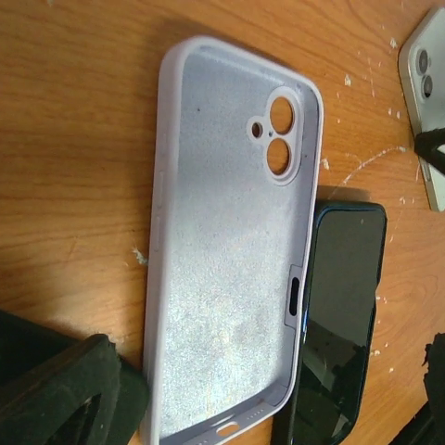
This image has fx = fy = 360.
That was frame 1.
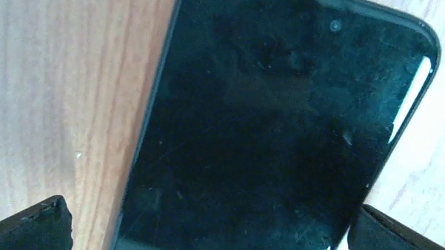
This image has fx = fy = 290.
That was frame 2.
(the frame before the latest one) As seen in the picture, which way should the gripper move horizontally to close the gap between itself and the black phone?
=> Right
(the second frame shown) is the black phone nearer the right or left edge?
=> Right
